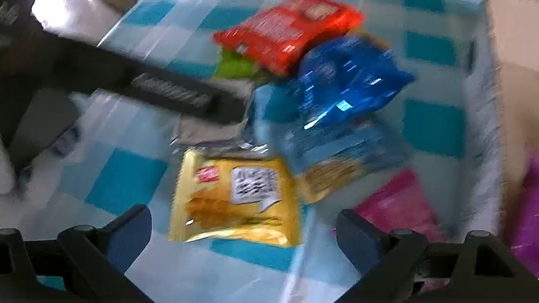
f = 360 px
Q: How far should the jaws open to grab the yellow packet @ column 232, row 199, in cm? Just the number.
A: 5.4
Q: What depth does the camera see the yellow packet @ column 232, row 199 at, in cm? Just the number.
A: 22.8
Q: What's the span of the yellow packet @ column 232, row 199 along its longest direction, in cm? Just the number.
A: 8.2
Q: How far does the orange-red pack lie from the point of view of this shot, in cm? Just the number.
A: 28.4
